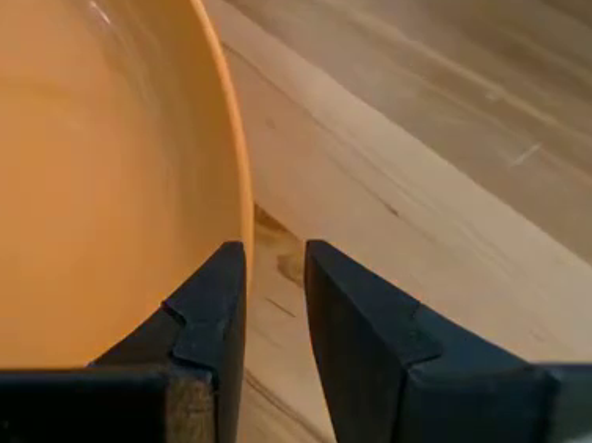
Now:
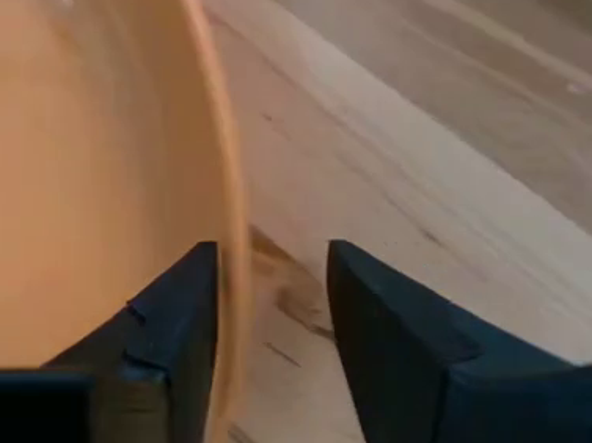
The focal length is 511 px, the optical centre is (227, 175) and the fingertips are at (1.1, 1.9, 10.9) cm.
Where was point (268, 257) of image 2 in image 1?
[268, 230]
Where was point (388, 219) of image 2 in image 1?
[360, 198]
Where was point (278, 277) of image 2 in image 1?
[277, 246]
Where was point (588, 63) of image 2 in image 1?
[500, 79]
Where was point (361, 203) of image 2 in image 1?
[340, 186]
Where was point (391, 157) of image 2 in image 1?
[362, 152]
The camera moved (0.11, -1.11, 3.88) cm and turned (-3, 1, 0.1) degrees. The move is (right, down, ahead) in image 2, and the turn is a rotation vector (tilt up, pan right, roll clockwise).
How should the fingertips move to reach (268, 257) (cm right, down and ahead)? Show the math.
Same point in image 1: (268, 230)
Lens distortion: small
Without the rotation = (268, 230) rotated by (3, -1, -0.1) degrees = (259, 203)
Disparity in y = 203 − 257 = -54 px
Pixels from centre = 203 − 175 = 28 px
Depth = (focal length × move down − pixels from centre × move ahead) ÷ disparity = (511 × (-1.11) − 28 × 3.88) ÷ (-54) = (-567.21 − 108.64) ÷ (-54) = -675.85 ÷ (-54) = 12.5 cm
Right of the camera = (x − centre x) × depth ÷ focal length = (268 − 227) × 12.5 ÷ 511 = 1.0 cm
Down from the camera = (y − centre y) × depth ÷ focal length = (257 − 175) × 12.5 ÷ 511 = 2.0 cm
Offset = (right, down, depth) − fingertips = (1.0, 2.0, 12.5) − (1.1, 1.9, 10.9) = (-0.1, 0.1, 1.6) cm
Between the fingers? maybe
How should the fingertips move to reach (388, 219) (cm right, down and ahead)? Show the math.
Same point in image 1: (360, 198)
Lens distortion: small
Without the rotation = (360, 198) rotated by (3, -1, -0.1) degrees = (350, 171)
Disparity in y = 171 − 219 = -48 px
Pixels from centre = 171 − 175 = -4 px
Depth = (focal length × move down − pixels from centre × move ahead) ÷ disparity = (511 × (-1.11) − (-4) × 3.88) ÷ (-48) = (-567.21 − (-15.52)) ÷ (-48) = -551.69 ÷ (-48) = 11.5 cm
Right of the camera = (x − centre x) × depth ÷ focal length = (388 − 227) × 11.5 ÷ 511 = 3.6 cm
Down from the camera = (y − centre y) × depth ÷ focal length = (219 − 175) × 11.5 ÷ 511 = 1.0 cm
Offset = (right, down, depth) − fingertips = (3.6, 1.0, 11.5) − (1.1, 1.9, 10.9) = (2.5, -0.9, 0.6) cm
Between the fingers? maybe
